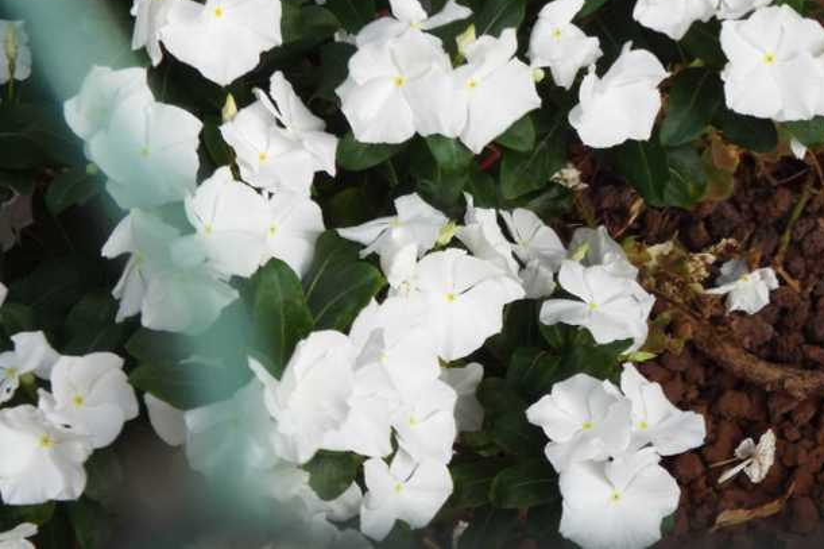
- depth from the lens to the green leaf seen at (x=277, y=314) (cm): 68.7
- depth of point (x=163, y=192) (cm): 69.0
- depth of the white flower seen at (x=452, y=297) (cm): 71.5
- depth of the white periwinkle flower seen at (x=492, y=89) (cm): 69.4
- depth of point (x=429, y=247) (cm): 72.7
